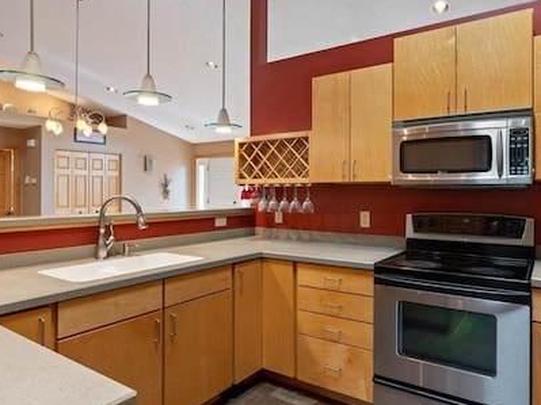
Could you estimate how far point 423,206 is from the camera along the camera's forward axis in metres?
2.48

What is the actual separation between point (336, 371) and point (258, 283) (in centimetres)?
72

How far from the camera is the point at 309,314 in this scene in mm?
2356

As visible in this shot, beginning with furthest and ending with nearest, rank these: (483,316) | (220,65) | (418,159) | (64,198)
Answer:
(64,198)
(220,65)
(418,159)
(483,316)

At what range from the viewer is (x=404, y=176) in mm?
2201

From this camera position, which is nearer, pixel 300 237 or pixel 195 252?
pixel 195 252

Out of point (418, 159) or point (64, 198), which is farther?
point (64, 198)

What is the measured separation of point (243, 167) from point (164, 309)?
1408 millimetres

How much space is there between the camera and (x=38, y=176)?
294 inches

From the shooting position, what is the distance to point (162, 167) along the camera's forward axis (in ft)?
30.3

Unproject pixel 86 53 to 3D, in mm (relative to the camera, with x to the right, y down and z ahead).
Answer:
(-2614, -2153, 5737)

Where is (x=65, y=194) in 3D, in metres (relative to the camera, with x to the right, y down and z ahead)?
(-3.90, -0.17, 7.84)

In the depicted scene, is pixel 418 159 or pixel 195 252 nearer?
pixel 418 159

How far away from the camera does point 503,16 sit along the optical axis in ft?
6.15

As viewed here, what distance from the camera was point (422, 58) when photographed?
7.05ft

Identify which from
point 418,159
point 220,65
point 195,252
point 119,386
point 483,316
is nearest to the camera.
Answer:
point 119,386

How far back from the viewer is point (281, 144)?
295 centimetres

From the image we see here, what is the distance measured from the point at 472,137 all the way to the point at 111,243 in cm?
216

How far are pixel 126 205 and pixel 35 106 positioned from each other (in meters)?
2.44

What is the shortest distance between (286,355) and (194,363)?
0.61 m

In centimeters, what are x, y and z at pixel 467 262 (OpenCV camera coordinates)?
(111, 34, 207)

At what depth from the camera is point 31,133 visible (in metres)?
7.56

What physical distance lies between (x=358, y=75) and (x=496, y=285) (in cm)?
152
